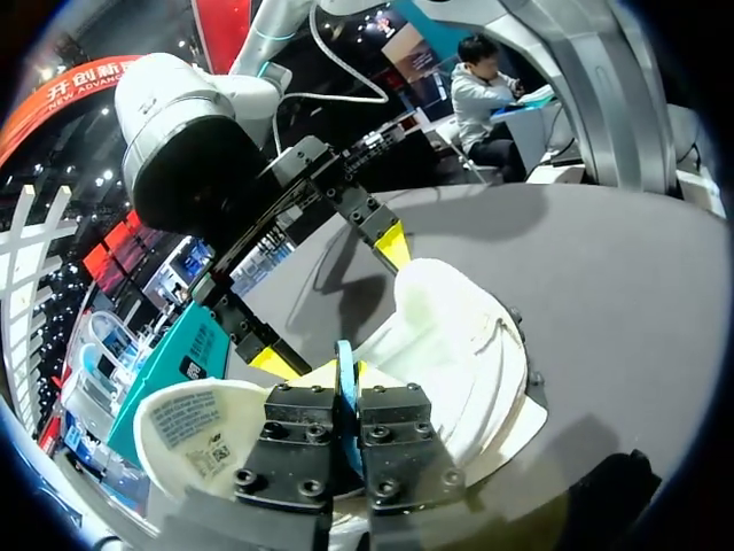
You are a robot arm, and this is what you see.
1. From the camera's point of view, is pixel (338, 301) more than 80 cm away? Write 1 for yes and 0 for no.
0
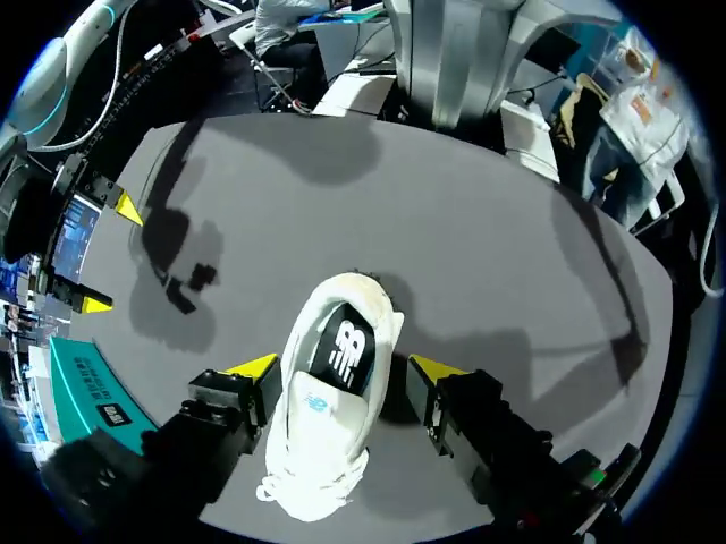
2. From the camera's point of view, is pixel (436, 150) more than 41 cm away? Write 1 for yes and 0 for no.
0
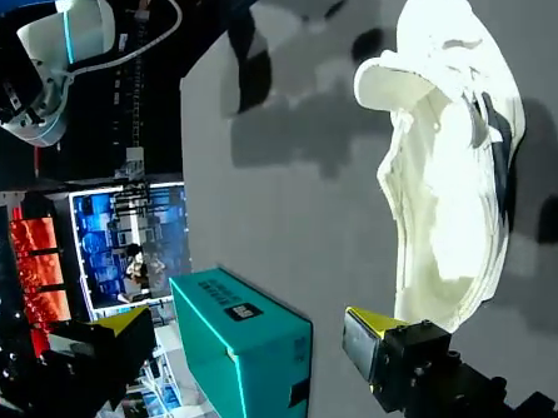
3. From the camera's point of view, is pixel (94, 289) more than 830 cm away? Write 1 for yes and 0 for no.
0
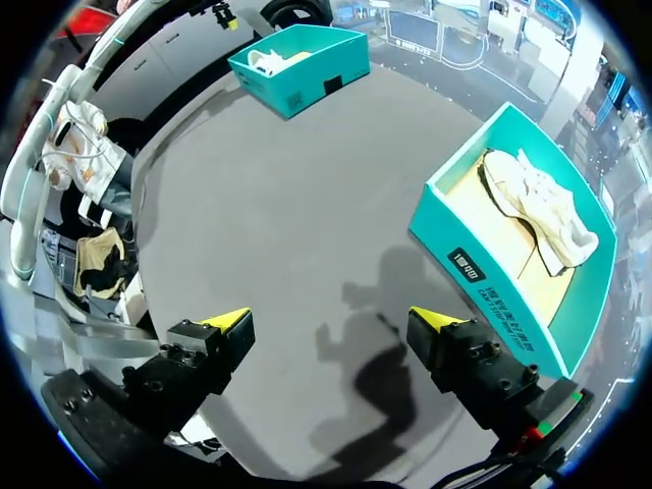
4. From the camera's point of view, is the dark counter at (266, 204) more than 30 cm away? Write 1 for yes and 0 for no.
1
